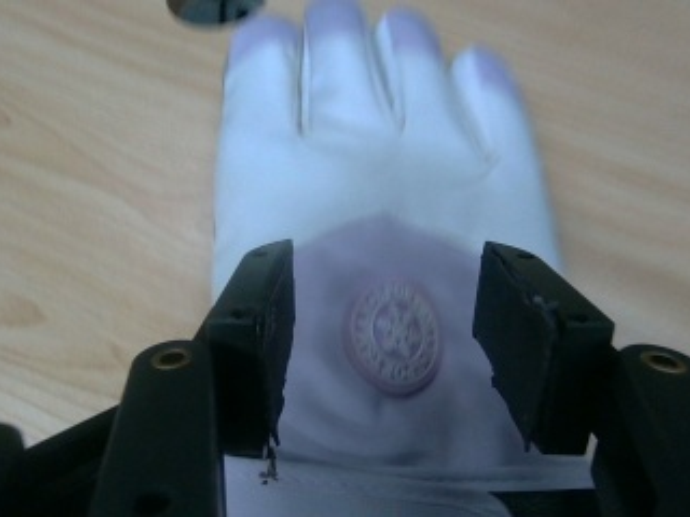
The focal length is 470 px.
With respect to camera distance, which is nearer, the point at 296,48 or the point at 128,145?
the point at 296,48

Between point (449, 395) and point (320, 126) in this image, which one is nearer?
point (449, 395)

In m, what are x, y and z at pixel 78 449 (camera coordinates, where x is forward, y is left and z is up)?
(0.061, 0.035, -0.025)

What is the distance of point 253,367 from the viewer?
2.76 inches

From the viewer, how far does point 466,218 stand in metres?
0.119

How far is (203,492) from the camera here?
0.150 feet

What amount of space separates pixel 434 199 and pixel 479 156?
24mm

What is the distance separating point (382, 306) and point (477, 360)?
0.91 inches

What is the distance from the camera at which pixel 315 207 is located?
118mm

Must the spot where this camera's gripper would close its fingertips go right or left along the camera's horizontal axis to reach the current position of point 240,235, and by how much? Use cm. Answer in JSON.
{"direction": "left", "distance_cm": 3.6}

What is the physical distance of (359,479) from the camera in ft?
0.314

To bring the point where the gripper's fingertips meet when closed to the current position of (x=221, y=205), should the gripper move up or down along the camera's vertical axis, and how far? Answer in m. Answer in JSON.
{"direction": "up", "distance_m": 0.022}

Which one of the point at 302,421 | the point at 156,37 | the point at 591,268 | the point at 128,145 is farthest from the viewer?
the point at 156,37

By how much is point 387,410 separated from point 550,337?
0.041 metres

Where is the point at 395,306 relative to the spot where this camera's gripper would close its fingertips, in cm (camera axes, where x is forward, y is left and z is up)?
(-0.8, -0.4, -0.4)

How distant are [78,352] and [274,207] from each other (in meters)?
0.089

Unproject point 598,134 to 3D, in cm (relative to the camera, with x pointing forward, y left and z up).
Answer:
(18.7, -10.1, 5.0)

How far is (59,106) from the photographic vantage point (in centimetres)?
19.6

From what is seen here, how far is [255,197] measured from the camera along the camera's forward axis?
0.425 ft

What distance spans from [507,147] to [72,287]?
15.2 centimetres

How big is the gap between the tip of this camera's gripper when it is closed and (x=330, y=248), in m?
0.014

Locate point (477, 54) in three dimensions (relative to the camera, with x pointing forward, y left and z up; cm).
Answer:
(16.2, -4.6, 7.1)

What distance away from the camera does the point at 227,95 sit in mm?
165

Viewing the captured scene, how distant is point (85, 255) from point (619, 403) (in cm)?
17.0

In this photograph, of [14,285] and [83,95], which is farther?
[83,95]

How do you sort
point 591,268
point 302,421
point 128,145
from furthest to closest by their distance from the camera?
point 128,145, point 591,268, point 302,421

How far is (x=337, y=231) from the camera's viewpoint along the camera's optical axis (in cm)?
11.3
